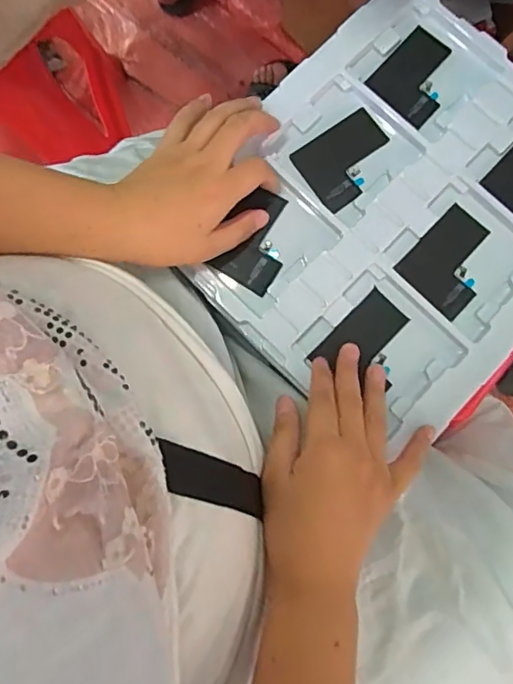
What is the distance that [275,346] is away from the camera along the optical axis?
1.379 feet

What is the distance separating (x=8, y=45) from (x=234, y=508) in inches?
20.12

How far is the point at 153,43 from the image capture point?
1026mm

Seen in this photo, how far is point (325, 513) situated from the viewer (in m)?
0.339

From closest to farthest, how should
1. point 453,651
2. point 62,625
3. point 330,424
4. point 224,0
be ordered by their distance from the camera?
point 62,625, point 330,424, point 453,651, point 224,0

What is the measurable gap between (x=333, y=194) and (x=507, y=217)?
0.140 metres

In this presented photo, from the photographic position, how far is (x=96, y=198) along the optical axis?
352mm

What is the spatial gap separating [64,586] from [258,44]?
1.049m

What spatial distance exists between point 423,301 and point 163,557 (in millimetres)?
268

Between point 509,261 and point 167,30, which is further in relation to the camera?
point 167,30

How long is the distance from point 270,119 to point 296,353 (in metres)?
0.183

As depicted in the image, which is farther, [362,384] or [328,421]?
[362,384]

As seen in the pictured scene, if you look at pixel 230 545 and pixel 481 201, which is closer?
pixel 230 545

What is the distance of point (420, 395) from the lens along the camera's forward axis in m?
0.409

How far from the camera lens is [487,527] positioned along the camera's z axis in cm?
42.6

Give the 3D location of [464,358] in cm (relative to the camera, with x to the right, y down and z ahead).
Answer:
(15.7, 1.0, 40.6)

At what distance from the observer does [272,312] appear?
422mm

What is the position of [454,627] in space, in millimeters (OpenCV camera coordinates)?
(138, 193, 395)

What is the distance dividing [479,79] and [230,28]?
762 millimetres

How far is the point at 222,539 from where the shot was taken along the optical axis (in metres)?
0.313

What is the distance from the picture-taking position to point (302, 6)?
0.924 metres

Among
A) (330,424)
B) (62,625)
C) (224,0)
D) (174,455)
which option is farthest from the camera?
(224,0)

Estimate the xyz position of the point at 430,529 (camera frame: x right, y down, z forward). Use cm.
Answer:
(13.0, 13.5, 41.6)
